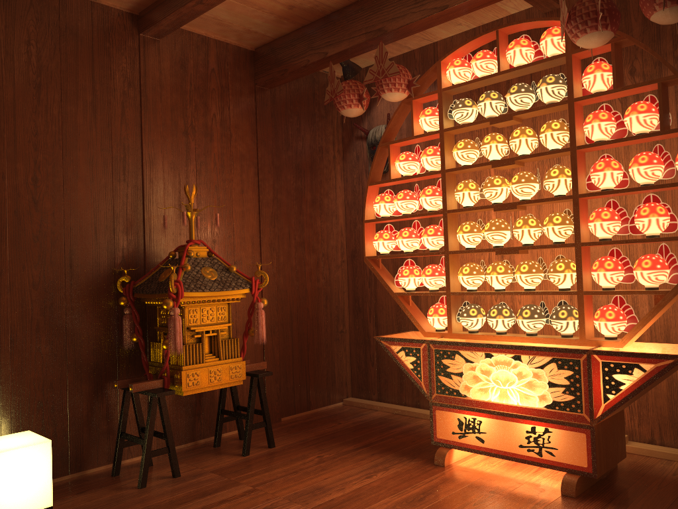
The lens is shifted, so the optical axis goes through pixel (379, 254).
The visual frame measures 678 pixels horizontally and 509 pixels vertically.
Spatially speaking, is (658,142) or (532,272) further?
(658,142)

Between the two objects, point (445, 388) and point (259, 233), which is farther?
point (259, 233)

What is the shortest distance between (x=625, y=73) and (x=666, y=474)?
2032 millimetres

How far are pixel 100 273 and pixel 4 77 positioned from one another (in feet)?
3.48

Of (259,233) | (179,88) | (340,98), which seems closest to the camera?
(340,98)

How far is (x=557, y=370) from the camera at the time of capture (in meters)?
2.60

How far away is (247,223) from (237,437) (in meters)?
1.36

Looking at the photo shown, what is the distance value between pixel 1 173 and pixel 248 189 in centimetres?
143

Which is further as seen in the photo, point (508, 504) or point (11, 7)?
point (11, 7)

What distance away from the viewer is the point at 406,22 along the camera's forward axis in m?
3.09

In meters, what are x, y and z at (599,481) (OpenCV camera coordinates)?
(1.00, 1.03, 2.66)

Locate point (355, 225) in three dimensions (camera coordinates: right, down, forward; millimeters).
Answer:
(-184, -220, 4479)

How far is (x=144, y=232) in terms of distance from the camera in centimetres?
334

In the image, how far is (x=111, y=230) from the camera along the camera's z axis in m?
3.20

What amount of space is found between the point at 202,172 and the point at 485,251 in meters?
1.84

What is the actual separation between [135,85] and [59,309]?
4.31 ft

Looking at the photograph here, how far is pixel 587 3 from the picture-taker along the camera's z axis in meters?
2.35

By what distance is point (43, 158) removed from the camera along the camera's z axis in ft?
9.73

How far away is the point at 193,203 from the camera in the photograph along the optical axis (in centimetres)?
322

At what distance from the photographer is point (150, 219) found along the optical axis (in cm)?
336

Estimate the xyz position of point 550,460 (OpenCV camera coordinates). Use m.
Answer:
(0.76, 0.92, 2.62)

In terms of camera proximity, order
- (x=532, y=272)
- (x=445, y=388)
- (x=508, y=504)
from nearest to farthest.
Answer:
(x=508, y=504)
(x=532, y=272)
(x=445, y=388)

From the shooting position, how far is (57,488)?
2.83 metres
